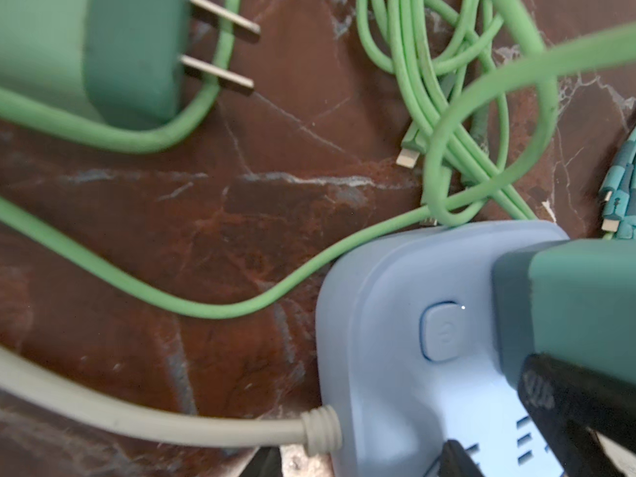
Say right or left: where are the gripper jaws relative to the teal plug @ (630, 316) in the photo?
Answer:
left
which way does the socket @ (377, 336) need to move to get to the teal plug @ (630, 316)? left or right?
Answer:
right
